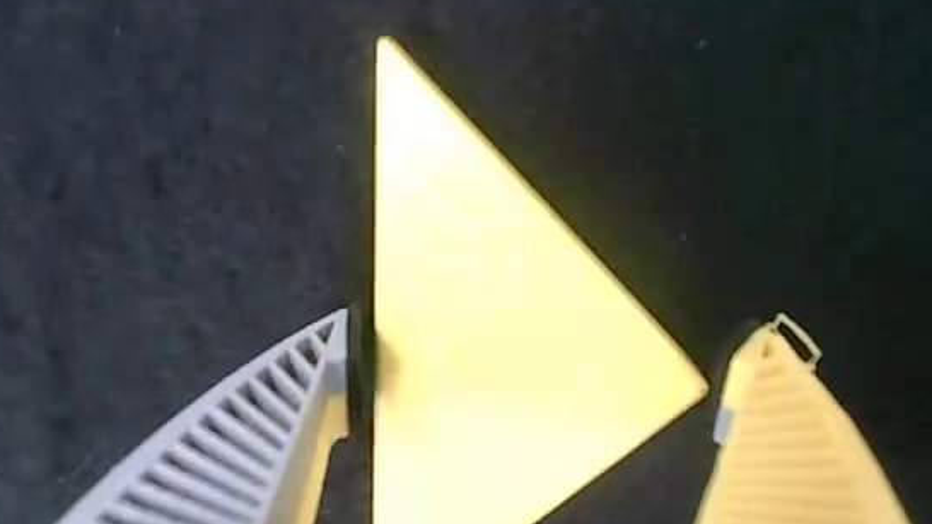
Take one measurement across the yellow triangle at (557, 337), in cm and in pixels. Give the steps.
Actual size ≈ 4.2 cm
Endpoints: (377, 337), (669, 338)
Apparent size = √((669 − 377)² + (338 − 337)²) = 292 px
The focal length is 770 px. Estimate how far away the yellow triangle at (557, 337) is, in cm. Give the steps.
Depth = focal length × actual size ÷ apparent size = 770 × 4.2 ÷ 292 = 11.1 cm
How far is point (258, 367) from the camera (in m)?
0.11
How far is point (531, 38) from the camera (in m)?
0.12
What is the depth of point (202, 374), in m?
0.13
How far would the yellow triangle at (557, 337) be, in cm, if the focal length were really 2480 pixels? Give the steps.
Depth = focal length × actual size ÷ apparent size = 2480 × 4.2 ÷ 292 = 35.7 cm
